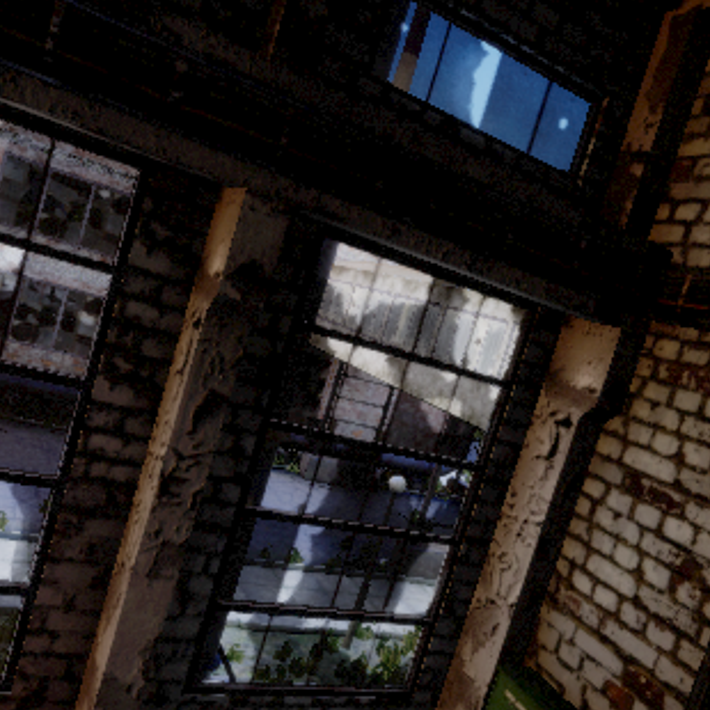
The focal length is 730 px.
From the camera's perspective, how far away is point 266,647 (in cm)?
1305

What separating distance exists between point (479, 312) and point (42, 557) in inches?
490

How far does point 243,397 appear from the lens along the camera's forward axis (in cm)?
749

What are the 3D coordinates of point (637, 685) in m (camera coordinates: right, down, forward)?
(2.85, 3.34, 6.90)

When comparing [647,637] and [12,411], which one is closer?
[647,637]

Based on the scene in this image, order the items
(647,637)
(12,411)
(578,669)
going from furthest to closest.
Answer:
(12,411), (578,669), (647,637)

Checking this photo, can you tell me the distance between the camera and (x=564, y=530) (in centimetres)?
833

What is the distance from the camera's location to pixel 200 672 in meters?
8.80

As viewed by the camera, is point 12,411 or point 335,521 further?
point 12,411

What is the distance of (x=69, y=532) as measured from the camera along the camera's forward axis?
709 centimetres

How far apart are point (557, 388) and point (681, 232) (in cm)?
223

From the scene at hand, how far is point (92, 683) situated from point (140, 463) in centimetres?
206

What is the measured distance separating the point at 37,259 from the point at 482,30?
20236mm

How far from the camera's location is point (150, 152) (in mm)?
5967

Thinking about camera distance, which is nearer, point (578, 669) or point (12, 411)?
point (578, 669)

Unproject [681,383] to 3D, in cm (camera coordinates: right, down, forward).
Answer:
(347, 32, 741)

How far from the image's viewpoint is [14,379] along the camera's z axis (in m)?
23.0

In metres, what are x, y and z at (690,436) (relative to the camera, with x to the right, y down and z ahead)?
(3.44, 0.84, 7.13)

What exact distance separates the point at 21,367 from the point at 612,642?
634 cm

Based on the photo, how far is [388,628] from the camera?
598 inches

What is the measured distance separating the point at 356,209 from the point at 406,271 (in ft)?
56.8

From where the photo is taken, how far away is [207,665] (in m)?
8.94

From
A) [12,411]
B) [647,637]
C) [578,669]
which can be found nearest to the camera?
[647,637]
